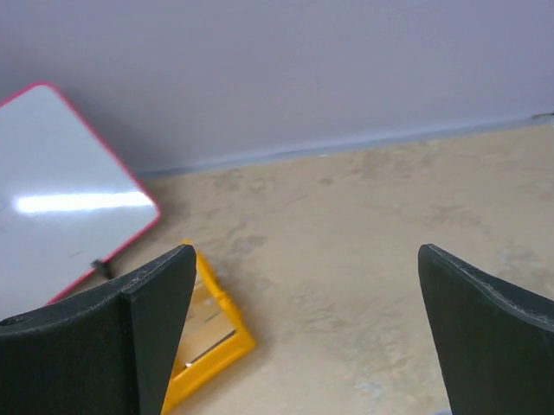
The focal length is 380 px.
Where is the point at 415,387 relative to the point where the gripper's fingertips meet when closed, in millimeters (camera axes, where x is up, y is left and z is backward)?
(-192, -149, -270)

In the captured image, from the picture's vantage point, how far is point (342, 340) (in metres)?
0.479

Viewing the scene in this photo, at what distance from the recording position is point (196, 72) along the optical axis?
0.649 m

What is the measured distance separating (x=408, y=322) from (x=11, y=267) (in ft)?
1.991

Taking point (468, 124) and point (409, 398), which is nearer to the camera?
point (409, 398)

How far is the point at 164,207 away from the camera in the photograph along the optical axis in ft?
2.418

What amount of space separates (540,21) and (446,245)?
1.179 feet

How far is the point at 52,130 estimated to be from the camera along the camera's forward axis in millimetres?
647

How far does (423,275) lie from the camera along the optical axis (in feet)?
0.452

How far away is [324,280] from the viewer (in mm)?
540

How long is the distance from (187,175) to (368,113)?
376mm

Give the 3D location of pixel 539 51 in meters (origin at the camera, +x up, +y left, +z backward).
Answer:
(0.245, -0.412, -0.553)

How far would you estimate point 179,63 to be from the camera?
25.12 inches

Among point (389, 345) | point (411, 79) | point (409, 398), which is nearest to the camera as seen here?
point (409, 398)

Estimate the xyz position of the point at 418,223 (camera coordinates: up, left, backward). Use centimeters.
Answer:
(-2.4, -21.5, -55.4)

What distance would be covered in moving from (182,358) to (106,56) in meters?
0.493

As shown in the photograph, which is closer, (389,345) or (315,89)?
(389,345)

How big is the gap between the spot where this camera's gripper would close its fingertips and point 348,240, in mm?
435

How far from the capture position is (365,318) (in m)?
0.488

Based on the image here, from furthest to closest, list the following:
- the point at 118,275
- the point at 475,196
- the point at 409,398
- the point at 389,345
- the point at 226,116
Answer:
the point at 226,116 > the point at 118,275 > the point at 475,196 > the point at 389,345 > the point at 409,398

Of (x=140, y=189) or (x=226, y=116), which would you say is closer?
(x=140, y=189)

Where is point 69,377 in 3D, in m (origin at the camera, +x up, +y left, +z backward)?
(-0.033, 0.040, -0.075)

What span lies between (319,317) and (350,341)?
54 millimetres

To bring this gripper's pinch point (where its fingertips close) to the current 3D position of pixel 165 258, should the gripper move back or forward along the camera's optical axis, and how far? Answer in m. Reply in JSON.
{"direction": "back", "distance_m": 0.021}

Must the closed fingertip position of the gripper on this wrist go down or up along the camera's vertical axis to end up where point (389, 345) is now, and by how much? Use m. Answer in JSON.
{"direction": "down", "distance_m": 0.156}

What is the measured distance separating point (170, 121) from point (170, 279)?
2.180 ft

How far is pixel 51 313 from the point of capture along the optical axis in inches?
3.34
